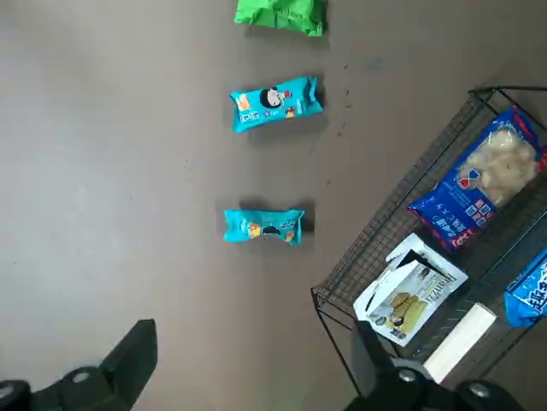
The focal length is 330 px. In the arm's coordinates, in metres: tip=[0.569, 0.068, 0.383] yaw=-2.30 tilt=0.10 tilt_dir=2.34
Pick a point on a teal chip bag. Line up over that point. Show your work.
Teal chip bag: at (248, 224)
Going straight down, the gripper lands at: (271, 190)
Offset right in the image ≈ -0.034 m
Offset up in the image ≈ -0.043 m
Image right, in the arm's axes = (cos(yaw), sin(yaw)) = (cos(-2.30), sin(-2.30)) = (-0.666, -0.746)
Image up, in the arm's axes = (-sin(yaw), cos(yaw)) = (0.746, -0.666)
Move = offset right × image right + offset up × image up = -0.034 × (-0.666, -0.746) + (-0.043) × (0.746, -0.666) = (-0.009, 0.054) m
Goal = tip + move = (0.569, 0.068) + (-0.009, 0.054) = (0.560, 0.122) m
Length of the move = √((-0.009)² + 0.054²) = 0.055 m
Lined up to begin with (within 0.02 m)? 0.055 ≥ 0.02, so no
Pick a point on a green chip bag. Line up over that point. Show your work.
Green chip bag: at (297, 14)
Going straight down, the gripper lands at: (271, 190)
Offset right in the image ≈ 0.038 m
Offset up in the image ≈ 0.241 m
Image right, in the arm's axes = (cos(yaw), sin(yaw)) = (cos(-2.30), sin(-2.30)) = (-0.666, -0.746)
Image up, in the arm's axes = (-sin(yaw), cos(yaw)) = (0.746, -0.666)
Move = offset right × image right + offset up × image up = 0.038 × (-0.666, -0.746) + 0.241 × (0.746, -0.666) = (0.154, -0.189) m
Goal = tip + move = (0.569, 0.068) + (0.154, -0.189) = (0.723, -0.121) m
Length of the move = √(0.154² + (-0.189)²) = 0.244 m
Lined up to begin with (within 0.02 m)? 0.244 ≥ 0.02, so no
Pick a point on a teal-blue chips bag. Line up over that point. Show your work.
Teal-blue chips bag: at (291, 98)
Going straight down, the gripper lands at: (271, 190)
Offset right in the image ≈ 0.031 m
Offset up in the image ≈ 0.135 m
Image right, in the arm's axes = (cos(yaw), sin(yaw)) = (cos(-2.30), sin(-2.30)) = (-0.666, -0.746)
Image up, in the arm's axes = (-sin(yaw), cos(yaw)) = (0.746, -0.666)
Move = offset right × image right + offset up × image up = 0.031 × (-0.666, -0.746) + 0.135 × (0.746, -0.666) = (0.080, -0.113) m
Goal = tip + move = (0.569, 0.068) + (0.080, -0.113) = (0.649, -0.045) m
Length of the move = √(0.080² + (-0.113)²) = 0.138 m
Lined up to begin with (within 0.02 m)? 0.138 ≥ 0.02, so no
